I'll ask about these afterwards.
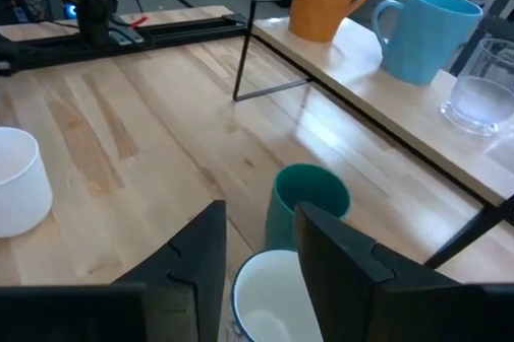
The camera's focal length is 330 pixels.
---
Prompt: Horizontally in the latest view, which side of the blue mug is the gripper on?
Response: left

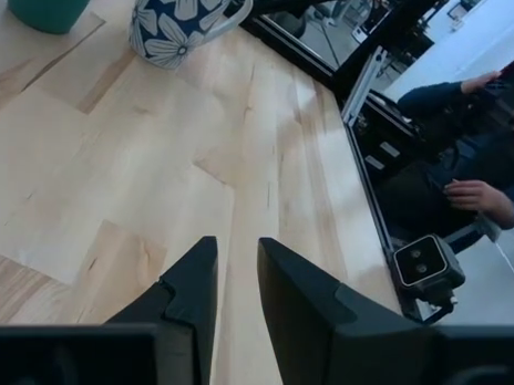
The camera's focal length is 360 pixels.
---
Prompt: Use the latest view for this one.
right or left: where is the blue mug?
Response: left

